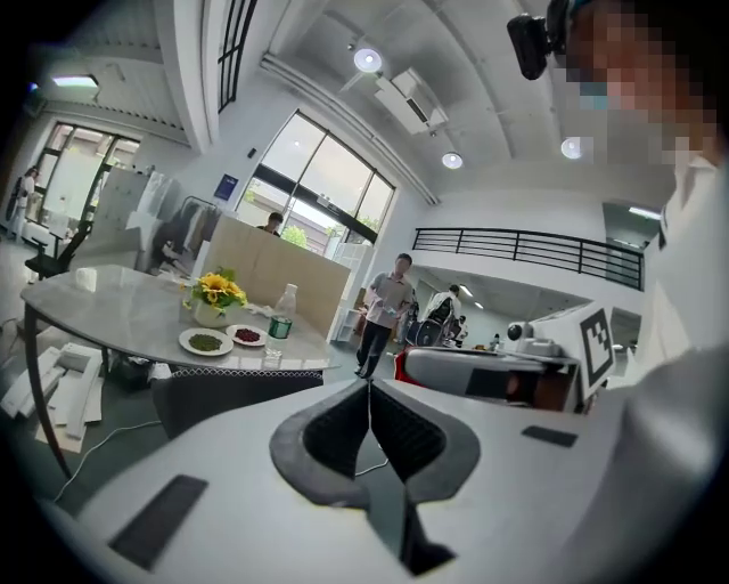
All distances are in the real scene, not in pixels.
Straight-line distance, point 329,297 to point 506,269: 396.2 centimeters.
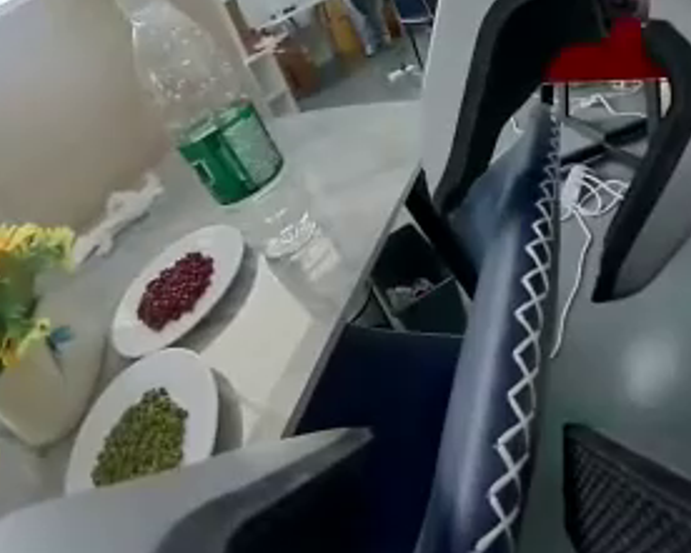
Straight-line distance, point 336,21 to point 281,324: 479.9 centimeters.
